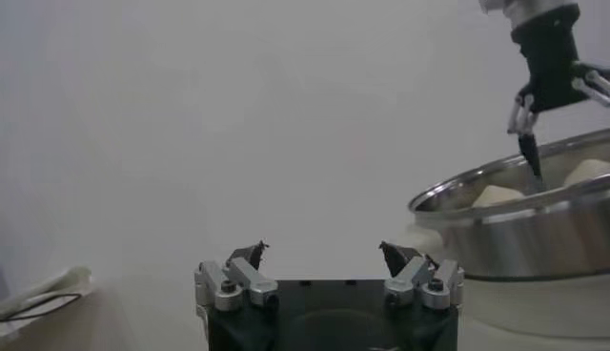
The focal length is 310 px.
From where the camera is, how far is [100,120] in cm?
65.6

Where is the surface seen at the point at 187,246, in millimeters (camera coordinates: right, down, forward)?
(-256, 149, 670)

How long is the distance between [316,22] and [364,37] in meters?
0.106

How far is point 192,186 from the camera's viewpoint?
665 millimetres

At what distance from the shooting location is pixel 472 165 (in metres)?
0.673

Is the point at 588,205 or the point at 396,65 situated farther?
the point at 396,65

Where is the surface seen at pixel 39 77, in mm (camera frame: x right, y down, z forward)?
(-560, -207, 651)

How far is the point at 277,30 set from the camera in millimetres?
657

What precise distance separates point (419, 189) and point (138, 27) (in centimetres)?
68.7

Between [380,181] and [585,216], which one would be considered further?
[380,181]

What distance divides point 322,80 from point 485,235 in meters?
0.470

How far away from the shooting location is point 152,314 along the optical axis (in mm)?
674

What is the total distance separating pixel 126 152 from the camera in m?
0.659

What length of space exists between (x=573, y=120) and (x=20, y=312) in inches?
46.23

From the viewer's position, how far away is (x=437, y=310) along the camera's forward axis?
0.478 feet

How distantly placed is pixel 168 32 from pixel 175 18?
3.4 cm

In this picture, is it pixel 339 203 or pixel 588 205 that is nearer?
pixel 588 205

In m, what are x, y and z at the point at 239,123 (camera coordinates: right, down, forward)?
(-0.141, -0.112, 0.662)

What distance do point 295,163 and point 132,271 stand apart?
42.0cm

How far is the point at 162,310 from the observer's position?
0.675m

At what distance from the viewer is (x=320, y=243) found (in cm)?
67.7
